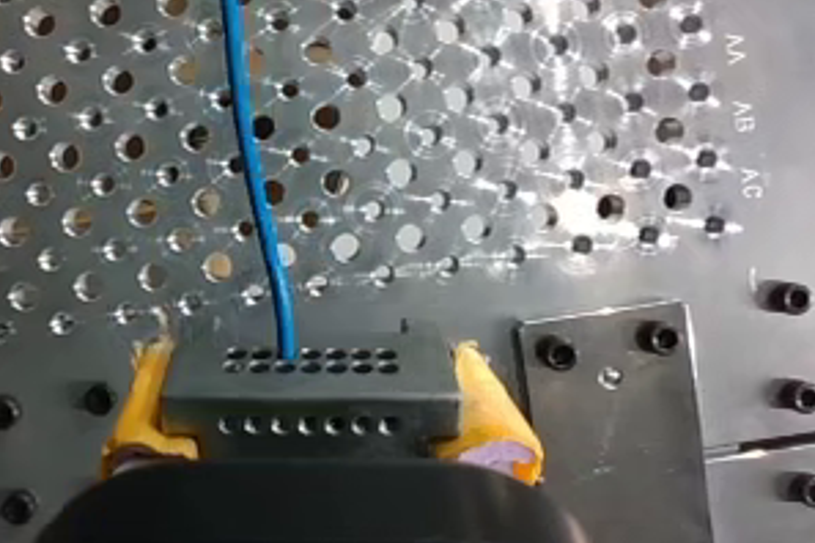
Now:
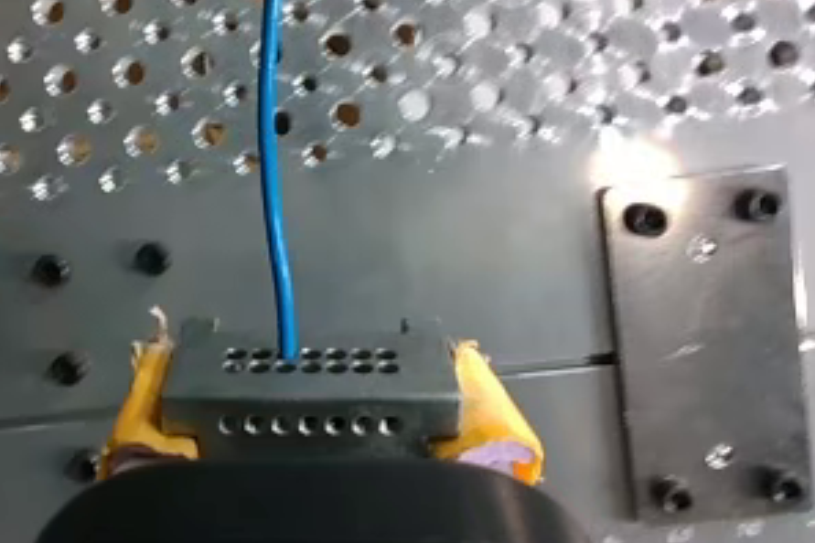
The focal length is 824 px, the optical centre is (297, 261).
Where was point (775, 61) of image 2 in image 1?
[670, 203]
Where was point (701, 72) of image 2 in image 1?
[603, 214]
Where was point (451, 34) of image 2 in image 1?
[376, 183]
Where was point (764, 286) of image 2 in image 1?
[668, 410]
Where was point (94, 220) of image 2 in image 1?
[44, 362]
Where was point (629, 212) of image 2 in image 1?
[541, 346]
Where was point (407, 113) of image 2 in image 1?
[338, 255]
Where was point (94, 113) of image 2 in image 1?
[44, 262]
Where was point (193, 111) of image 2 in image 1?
[138, 257]
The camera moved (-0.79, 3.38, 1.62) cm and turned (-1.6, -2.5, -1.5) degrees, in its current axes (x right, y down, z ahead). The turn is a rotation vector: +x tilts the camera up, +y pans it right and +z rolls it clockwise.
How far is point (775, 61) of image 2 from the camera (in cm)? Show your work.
Match in image 1: (670, 203)
Lens distortion: small
With the camera's turn undone = (670, 203) rotated by (1.6, 2.5, 1.5) degrees = (717, 189)
Parallax in y = 189 - 61 = 128 px
Pixels from centre = 189 - 261 = -72 px
Depth = (focal length * move down - pixels from centre * move ahead) / parallax = (824 * 3.38 - (-72) * 1.62) / 128 = (2785.12 - (-116.64)) / 128 = 2901.76 / 128 = 22.7 cm
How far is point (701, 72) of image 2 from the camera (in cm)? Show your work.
Match in image 1: (603, 214)
Lens distortion: small
With the camera's turn undone = (603, 214) rotated by (1.6, 2.5, 1.5) degrees = (647, 199)
Parallax in y = 199 - 72 = 127 px
Pixels from centre = 199 - 261 = -62 px
Depth = (focal length * move down - pixels from centre * move ahead) / parallax = (824 * 3.38 - (-62) * 1.62) / 127 = (2785.12 - (-100.44)) / 127 = 2885.56 / 127 = 22.7 cm
